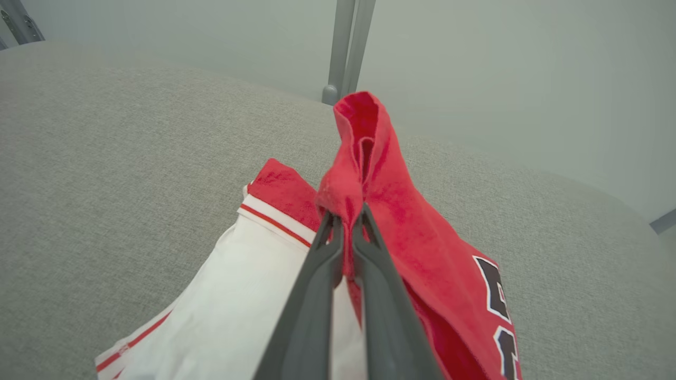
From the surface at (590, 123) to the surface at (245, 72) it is 85.3 cm.
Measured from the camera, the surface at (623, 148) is 57.6 cm away.
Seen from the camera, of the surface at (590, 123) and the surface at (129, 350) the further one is the surface at (590, 123).
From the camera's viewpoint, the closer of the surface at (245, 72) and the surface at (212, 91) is the surface at (212, 91).
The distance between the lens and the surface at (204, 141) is 28.3 cm.
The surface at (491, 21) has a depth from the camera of 48.3 cm.
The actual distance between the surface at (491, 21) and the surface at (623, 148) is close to 44.6 cm.
